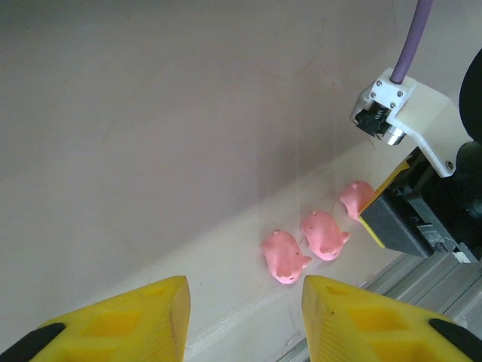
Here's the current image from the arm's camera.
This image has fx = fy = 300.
Right now, the pink pig at 327,240 is 182 mm from the gripper tips.
